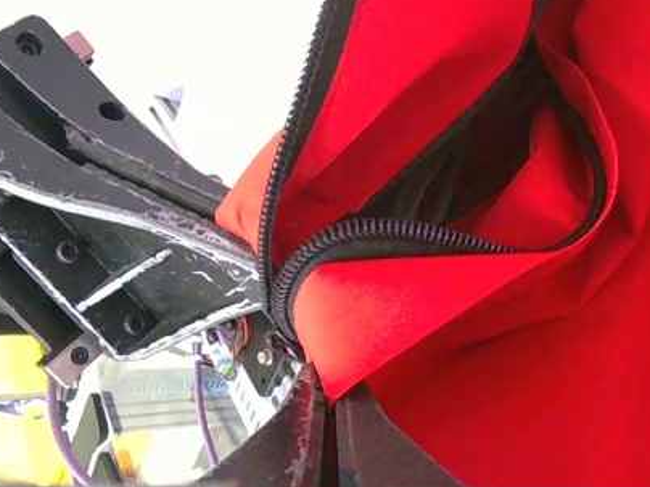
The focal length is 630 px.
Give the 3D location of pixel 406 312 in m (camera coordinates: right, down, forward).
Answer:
(0.017, 0.015, 0.132)

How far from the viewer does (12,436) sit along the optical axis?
2.651 metres

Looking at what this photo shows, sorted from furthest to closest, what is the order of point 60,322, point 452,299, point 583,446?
point 60,322
point 583,446
point 452,299

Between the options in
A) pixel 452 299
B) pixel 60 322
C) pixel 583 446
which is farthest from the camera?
pixel 60 322

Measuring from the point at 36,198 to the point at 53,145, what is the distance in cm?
2.5

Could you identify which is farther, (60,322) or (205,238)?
(60,322)

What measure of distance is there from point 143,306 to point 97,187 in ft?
0.158

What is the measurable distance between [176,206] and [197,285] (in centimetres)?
2.4

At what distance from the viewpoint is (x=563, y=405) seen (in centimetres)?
17.8

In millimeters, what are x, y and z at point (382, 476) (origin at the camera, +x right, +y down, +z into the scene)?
(7, 30, 79)

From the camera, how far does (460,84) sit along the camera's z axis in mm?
167

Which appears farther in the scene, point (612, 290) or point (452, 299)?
point (612, 290)

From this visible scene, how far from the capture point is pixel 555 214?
7.54 inches

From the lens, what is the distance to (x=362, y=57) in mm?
141

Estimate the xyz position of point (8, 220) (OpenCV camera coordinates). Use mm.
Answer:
(-95, -6, 190)

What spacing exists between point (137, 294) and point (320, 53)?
0.106 metres

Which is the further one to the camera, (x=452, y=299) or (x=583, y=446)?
(x=583, y=446)

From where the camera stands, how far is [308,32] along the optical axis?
1.613 ft

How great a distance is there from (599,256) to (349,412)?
12.1 cm

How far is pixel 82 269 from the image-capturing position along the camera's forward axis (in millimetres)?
199

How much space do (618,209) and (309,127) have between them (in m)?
0.112

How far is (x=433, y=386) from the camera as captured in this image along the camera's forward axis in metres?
0.177

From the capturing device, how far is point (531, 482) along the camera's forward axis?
16.8 cm
